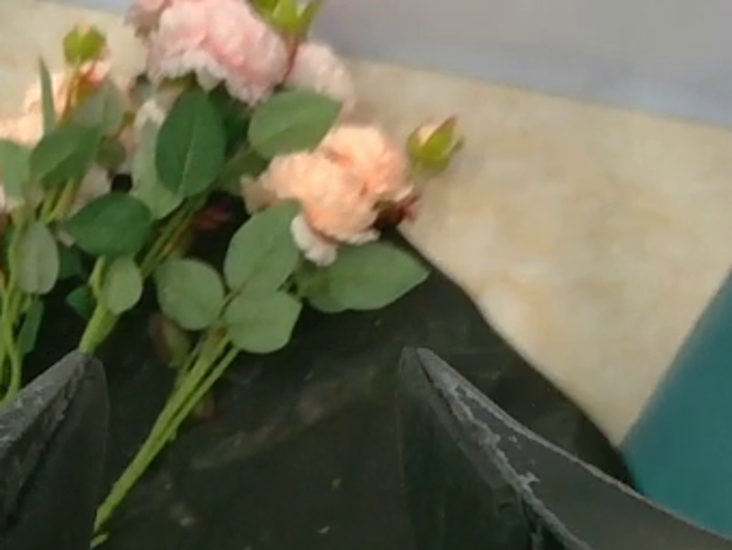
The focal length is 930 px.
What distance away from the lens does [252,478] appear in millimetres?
439

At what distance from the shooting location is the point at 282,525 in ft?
1.396

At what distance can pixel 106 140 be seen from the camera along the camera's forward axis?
505 millimetres

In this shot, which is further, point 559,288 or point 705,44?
point 705,44

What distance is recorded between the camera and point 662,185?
1.801 feet

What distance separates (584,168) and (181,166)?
24.3cm

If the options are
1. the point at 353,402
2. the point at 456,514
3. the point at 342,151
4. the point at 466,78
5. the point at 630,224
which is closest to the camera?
the point at 456,514

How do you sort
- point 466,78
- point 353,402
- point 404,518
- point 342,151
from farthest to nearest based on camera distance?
point 466,78
point 342,151
point 353,402
point 404,518

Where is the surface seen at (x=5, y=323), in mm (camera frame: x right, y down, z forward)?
(-180, 24, 447)

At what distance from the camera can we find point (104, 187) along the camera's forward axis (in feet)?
1.665

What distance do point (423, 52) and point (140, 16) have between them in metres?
0.190

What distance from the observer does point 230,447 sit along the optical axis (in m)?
0.448

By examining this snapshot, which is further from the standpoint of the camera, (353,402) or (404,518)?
(353,402)

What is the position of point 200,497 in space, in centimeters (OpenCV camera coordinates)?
(-7.8, 10.4, 43.2)

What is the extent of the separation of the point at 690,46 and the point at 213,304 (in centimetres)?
32.0

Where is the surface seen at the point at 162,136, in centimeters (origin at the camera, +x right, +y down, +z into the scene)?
(-10.0, -6.7, 44.1)

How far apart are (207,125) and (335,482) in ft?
0.600

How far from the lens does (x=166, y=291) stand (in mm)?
465

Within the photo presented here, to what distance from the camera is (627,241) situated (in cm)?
52.4

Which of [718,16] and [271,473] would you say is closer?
[271,473]

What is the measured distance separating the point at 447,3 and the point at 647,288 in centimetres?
21.5

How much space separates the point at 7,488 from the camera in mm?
92

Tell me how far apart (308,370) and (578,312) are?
14.5 centimetres
